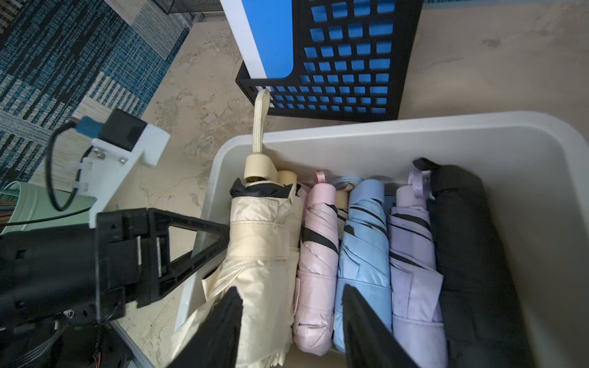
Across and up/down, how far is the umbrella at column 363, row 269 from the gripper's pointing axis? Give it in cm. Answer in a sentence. Aligning the claw with the umbrella at column 363, row 269 in the gripper's frame takes 6.7 centimetres to the right and 6.8 centimetres down.
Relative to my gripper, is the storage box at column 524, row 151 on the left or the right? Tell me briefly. Should be right.
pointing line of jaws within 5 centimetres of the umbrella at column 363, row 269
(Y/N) N.
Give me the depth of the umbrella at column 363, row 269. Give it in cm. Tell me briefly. About 19.5 centimetres.
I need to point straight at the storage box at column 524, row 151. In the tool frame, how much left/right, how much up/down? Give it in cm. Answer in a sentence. Go 17.0 centimetres to the right and 3.9 centimetres up.
